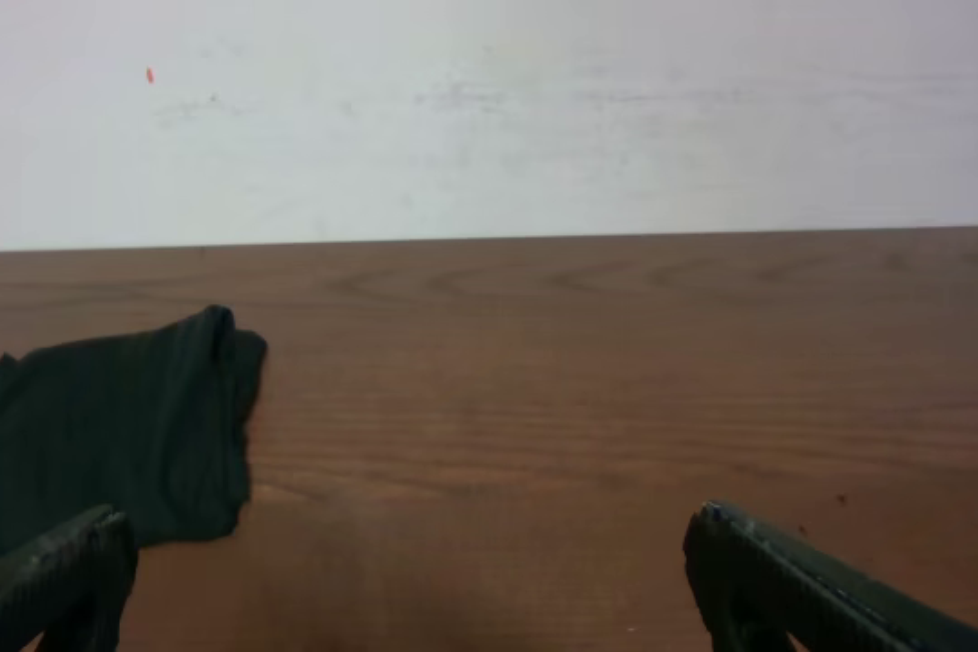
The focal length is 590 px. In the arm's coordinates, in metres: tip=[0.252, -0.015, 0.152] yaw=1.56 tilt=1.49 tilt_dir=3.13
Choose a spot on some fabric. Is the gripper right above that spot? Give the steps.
Fabric: pixel (89, 424)
Spot straight below the gripper: below the picture
Gap right in the picture ≈ -0.182 m
Gap up in the picture ≈ 0.190 m
Picture right, in the arm's axes = (cos(yaw), sin(yaw)) = (cos(1.56), sin(1.56)) = (0.011, 1.000)
Picture up, in the arm's axes = (-sin(yaw), cos(yaw)) = (-1.000, 0.011)
Move = gap right · picture right + gap up · picture up = -0.182 · (0.011, 1.000) + 0.190 · (-1.000, 0.011) = (-0.192, -0.180) m
New position = tip + move = (0.252, -0.015) + (-0.192, -0.180) = (0.060, -0.195) m
Distance to move = √((-0.192)² + (-0.180)²) = 0.263 m
Lined up (within 0.02 m)? 0.263 ≥ 0.02, so no
